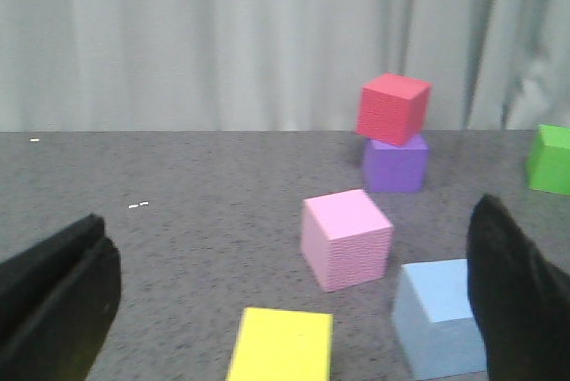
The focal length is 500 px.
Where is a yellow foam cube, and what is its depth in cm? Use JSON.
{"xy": [279, 368], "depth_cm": 30.4}
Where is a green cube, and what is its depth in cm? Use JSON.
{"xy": [563, 160], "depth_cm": 58.0}
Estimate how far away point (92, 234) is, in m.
0.086
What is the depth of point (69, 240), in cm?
8.0
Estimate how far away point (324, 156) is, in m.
0.657
